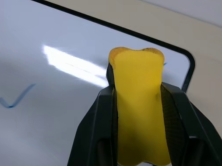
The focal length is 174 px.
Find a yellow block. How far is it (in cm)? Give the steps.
Pixel: (139, 113)
Opposite edges: (136, 49), (142, 161)
Size in pixels = √((142 − 136)² + (161 − 49)²) = 112 px
Real size ≈ 6.1 cm
Distance from the camera = focal length × real size / size in pixels = 174 × 6.1 / 112 = 9.5 cm
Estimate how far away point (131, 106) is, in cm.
9.2
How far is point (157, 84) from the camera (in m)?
0.101
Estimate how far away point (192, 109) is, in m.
0.072
